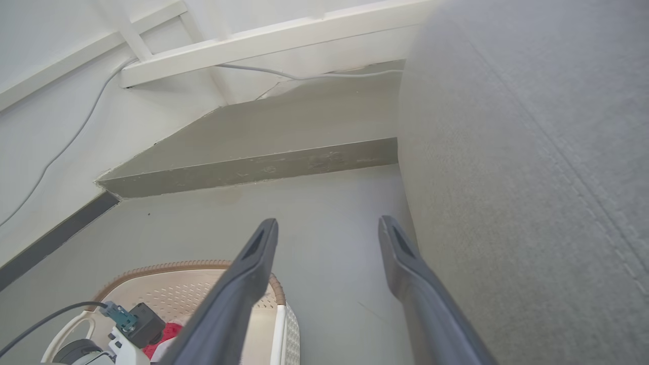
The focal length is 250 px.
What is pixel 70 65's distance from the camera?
0.496 m

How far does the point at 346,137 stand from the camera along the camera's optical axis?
0.561 meters

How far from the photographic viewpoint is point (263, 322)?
42.1 cm

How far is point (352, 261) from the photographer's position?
465mm

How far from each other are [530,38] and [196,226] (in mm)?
644

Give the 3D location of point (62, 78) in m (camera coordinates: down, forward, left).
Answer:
(-0.271, 0.502, 0.559)

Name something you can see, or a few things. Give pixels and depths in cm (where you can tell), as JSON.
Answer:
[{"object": "low step", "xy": [253, 169], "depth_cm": 61.4}, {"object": "cable", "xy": [279, 73]}, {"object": "seat", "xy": [533, 151], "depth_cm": 13.1}]

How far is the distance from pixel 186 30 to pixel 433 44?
2.167 ft

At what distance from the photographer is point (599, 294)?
0.307 feet

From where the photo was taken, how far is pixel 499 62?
16.9cm

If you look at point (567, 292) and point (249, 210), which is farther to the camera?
point (249, 210)

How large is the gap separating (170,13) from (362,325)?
79.9cm

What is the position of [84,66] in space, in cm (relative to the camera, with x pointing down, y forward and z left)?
(-30.3, 51.9, 52.5)

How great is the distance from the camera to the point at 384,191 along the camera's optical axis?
0.548 m

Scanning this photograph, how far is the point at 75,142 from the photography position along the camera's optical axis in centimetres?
57.8

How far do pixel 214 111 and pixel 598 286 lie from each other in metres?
0.871

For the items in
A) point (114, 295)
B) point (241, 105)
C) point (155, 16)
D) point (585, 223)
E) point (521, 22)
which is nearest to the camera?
point (585, 223)

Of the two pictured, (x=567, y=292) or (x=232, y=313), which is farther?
(x=567, y=292)
